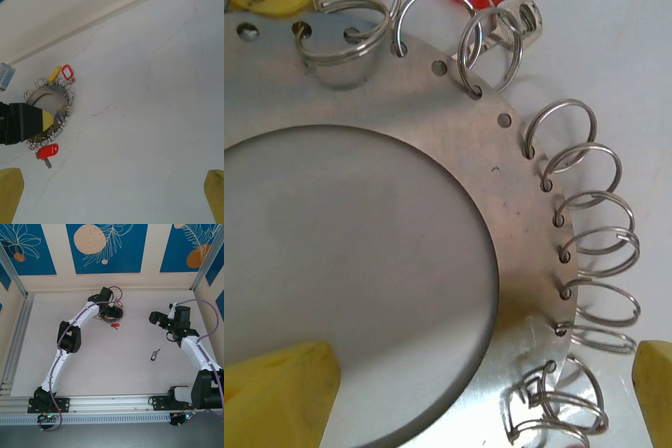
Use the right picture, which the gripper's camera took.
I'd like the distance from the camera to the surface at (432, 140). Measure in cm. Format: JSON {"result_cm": 9.9}
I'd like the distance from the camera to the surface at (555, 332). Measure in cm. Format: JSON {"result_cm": 11.0}
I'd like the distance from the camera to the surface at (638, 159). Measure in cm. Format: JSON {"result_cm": 11.8}
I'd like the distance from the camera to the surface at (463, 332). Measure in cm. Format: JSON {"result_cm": 10.3}
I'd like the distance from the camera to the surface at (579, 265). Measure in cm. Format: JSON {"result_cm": 11.4}
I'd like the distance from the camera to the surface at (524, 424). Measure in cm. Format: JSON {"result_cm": 10.9}
